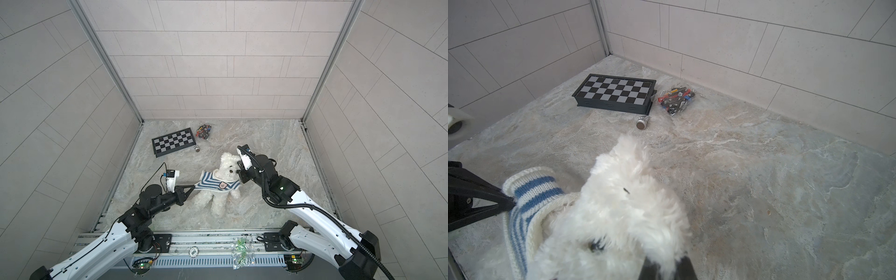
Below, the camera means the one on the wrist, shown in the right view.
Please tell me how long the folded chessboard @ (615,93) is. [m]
~0.249 m
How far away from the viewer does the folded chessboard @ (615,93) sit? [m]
~0.503 m
